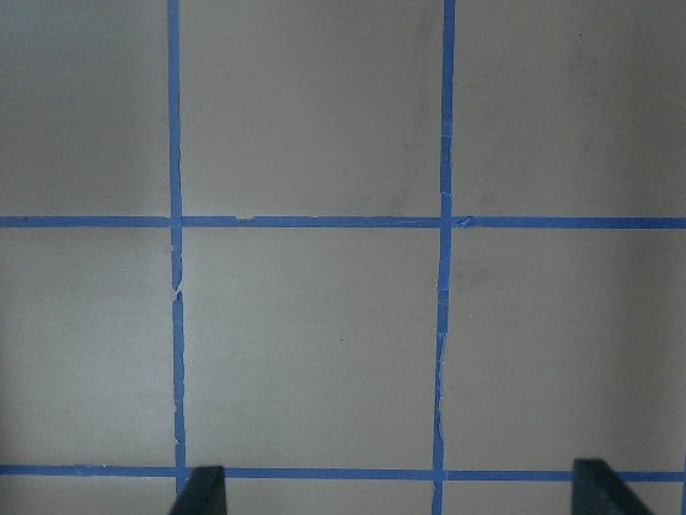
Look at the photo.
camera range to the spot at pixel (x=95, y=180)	520 mm
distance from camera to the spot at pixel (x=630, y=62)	500 mm
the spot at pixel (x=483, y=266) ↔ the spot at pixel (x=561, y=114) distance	150 mm
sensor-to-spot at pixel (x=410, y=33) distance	503 mm
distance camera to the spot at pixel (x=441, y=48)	503 mm
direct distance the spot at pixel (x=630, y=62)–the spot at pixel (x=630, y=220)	139 mm
